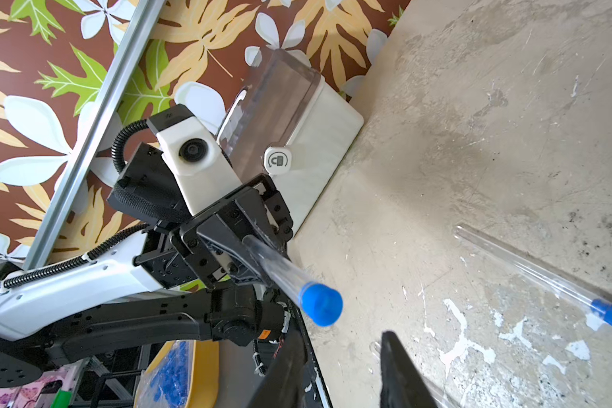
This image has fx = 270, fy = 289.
The left/right displacement of the blue stopper at pixel (320, 298) relative to the tool tip is 9 millimetres left.
The off-center distance of the test tube at pixel (551, 280) from the gripper centerline is 198 millimetres right.
The axial distance from the jaws to the test tube at pixel (551, 280) is 131 millimetres.
The camera sees the blue stopper at pixel (320, 298) at a depth of 123 millimetres.
